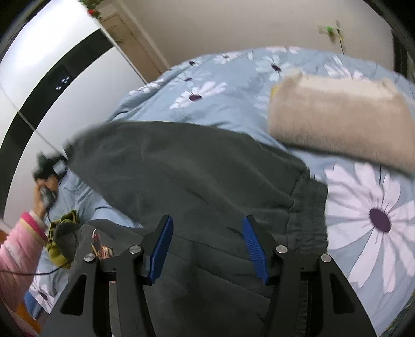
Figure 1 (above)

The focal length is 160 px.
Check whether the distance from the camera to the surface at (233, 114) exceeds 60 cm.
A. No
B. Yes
A
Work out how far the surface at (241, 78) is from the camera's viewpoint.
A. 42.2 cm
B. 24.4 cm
A
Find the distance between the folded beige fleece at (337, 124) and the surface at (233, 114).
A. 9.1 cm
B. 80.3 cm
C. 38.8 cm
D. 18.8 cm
D
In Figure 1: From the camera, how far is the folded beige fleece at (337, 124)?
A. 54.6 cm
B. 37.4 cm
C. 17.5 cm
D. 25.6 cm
C
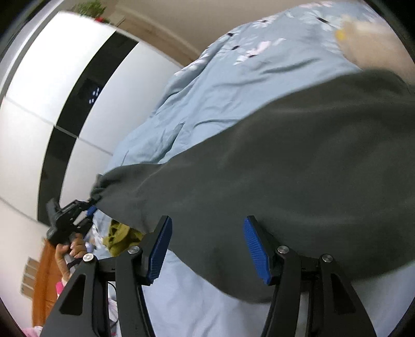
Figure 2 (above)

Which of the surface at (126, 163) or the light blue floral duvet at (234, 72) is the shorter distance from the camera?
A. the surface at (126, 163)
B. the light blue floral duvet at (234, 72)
B
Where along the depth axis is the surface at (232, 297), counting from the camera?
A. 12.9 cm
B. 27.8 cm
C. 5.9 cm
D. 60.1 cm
A
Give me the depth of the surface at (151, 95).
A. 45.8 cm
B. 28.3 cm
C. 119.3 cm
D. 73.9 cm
C
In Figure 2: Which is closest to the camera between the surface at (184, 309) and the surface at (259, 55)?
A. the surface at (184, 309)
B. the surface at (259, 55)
A
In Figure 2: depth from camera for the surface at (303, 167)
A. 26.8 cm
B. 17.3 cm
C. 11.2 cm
C
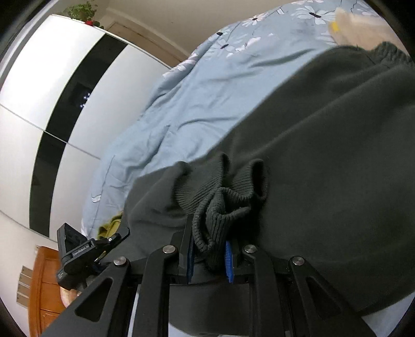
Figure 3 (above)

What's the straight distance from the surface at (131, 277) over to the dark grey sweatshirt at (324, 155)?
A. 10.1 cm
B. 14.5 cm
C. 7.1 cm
B
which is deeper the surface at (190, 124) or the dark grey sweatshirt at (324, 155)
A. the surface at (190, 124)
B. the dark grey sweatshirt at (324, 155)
A
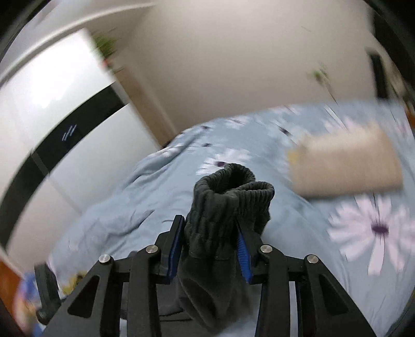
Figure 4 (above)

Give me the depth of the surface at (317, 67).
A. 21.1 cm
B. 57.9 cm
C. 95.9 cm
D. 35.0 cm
C
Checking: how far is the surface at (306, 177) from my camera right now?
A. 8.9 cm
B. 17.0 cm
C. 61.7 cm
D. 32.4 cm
D
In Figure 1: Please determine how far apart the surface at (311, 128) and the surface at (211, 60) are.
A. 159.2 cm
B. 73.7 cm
B
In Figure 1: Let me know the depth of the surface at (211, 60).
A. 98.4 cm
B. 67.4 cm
B
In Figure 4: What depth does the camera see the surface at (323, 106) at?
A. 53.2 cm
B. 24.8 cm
A
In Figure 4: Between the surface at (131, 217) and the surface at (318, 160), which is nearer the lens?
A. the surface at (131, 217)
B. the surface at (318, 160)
B
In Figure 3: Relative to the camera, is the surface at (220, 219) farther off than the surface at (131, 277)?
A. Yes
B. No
A
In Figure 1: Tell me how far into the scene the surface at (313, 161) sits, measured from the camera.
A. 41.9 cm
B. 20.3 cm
B
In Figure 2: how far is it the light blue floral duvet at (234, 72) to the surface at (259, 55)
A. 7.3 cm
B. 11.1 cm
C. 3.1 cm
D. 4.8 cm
A
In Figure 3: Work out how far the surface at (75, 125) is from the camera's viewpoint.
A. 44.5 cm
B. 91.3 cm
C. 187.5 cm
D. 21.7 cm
B
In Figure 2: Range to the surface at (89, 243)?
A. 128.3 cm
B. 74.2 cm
B
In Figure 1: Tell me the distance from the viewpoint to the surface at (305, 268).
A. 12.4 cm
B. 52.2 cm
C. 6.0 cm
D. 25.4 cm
C
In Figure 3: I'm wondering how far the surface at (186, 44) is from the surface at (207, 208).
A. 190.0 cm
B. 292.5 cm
B
